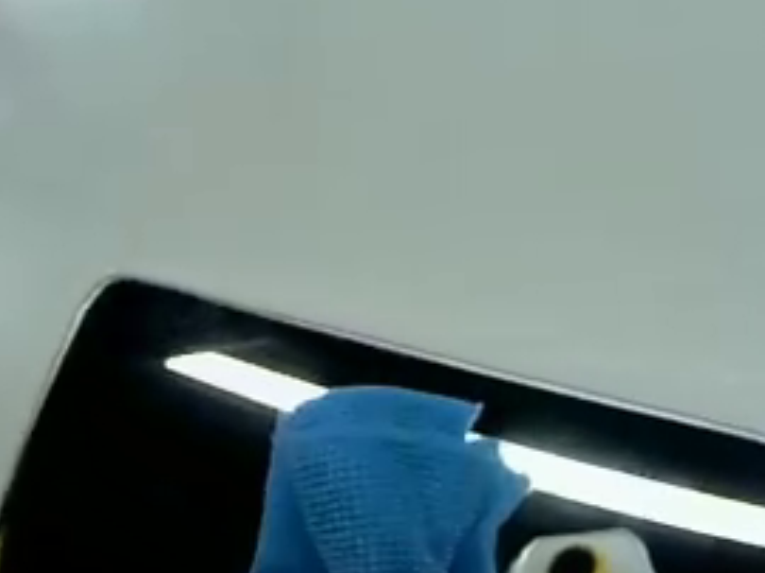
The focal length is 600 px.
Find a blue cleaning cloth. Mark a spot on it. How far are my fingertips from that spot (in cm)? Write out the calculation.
Where the fingertips would meet: pixel (413, 567), depth ≈ 12.8 cm
Blue cleaning cloth: pixel (389, 506), depth ≈ 10.5 cm
Ahead = object depth − fingertip depth = 10.5 − 12.8 = -2.3 cm
Right of the fingertips ≈ -0.7 cm
Down from the fingertips ≈ -2.2 cm
Distance = √(ahead² + right² + down²) = √((-2.3)² + (-0.7)² + (-2.2)²) = 3.3 cm
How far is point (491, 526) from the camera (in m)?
0.110
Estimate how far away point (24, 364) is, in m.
0.207
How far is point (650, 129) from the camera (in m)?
0.159
